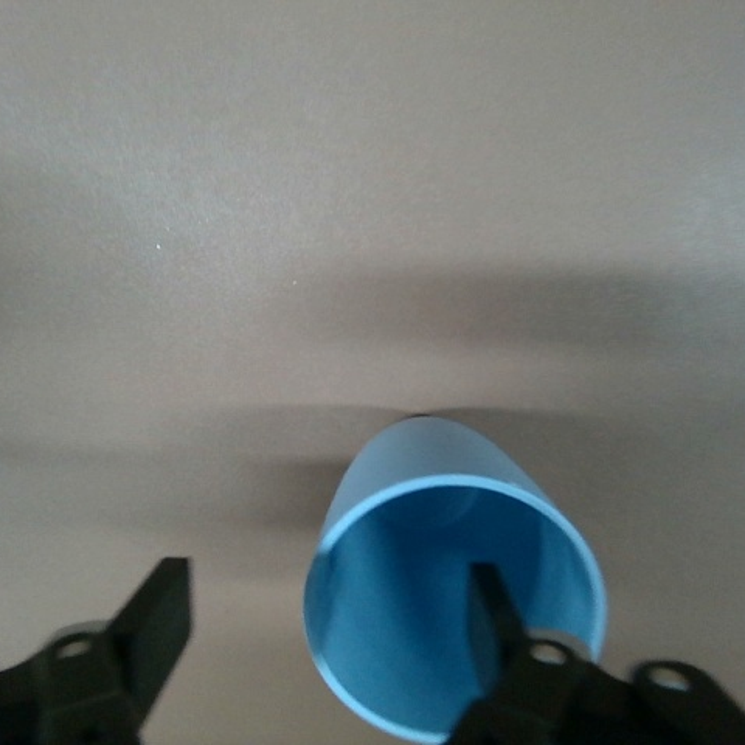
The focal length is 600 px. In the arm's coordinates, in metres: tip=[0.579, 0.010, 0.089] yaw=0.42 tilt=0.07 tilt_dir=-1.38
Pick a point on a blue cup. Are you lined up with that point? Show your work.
Blue cup: at (432, 500)
Where the gripper would land: (328, 606)
Error right in the image ≈ 0.037 m
Error up in the image ≈ -0.003 m
Image right, in the arm's axes = (cos(yaw), sin(yaw)) = (cos(0.42), sin(0.42)) = (0.913, 0.408)
Image up, in the arm's axes = (-sin(yaw), cos(yaw)) = (-0.408, 0.913)
Move = error right * image right + error up * image up = 0.037 * (0.913, 0.408) + (-0.003) * (-0.408, 0.913) = (0.035, 0.012) m
Goal = tip + move = (0.579, 0.010) + (0.035, 0.012) = (0.614, 0.022) m
Length of the move = sqrt(0.035^2 + 0.012^2) = 0.037 m
Lined up (within 0.02 m)? 0.037 >= 0.02, so no
